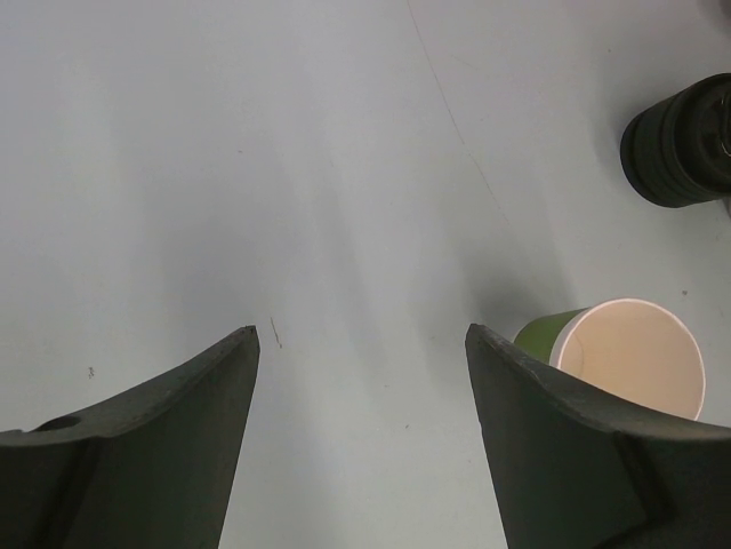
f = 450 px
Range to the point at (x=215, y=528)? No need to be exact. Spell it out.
one hundred seven millimetres
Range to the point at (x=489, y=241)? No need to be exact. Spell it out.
three hundred sixty-one millimetres
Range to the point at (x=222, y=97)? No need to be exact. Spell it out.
three hundred fifty-three millimetres
